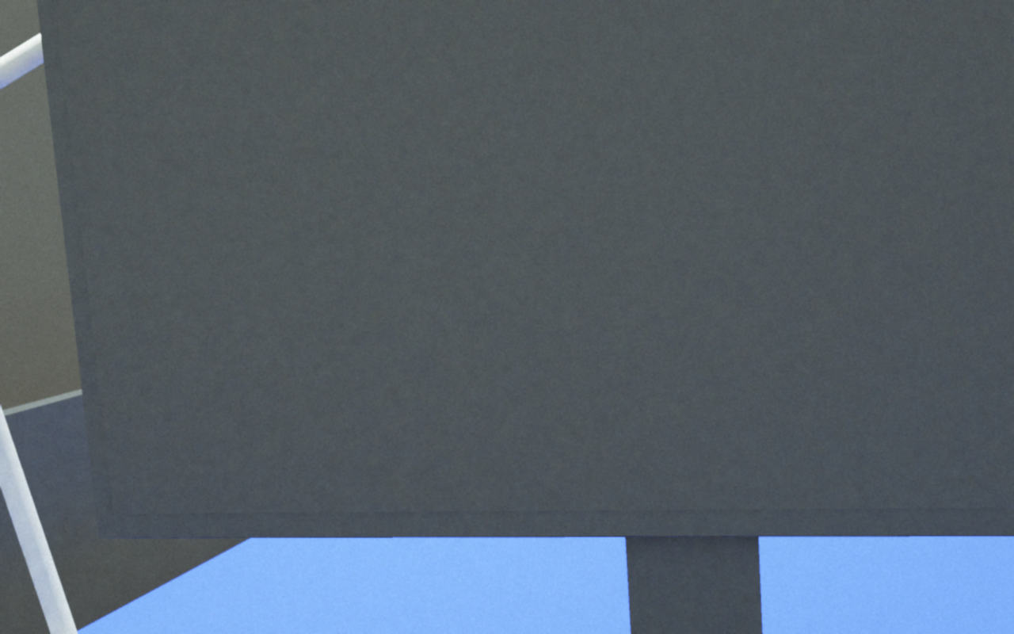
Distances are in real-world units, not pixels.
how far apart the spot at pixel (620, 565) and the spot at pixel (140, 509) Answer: about 39.3 cm
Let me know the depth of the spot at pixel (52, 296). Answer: about 299.3 cm
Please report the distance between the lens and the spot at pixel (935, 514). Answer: about 43.1 cm
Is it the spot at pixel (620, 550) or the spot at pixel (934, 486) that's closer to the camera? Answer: the spot at pixel (934, 486)
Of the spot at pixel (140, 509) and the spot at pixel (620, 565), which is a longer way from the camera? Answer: the spot at pixel (620, 565)
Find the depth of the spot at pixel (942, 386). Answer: about 42.4 cm
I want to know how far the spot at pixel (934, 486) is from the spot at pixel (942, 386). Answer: about 3.9 cm
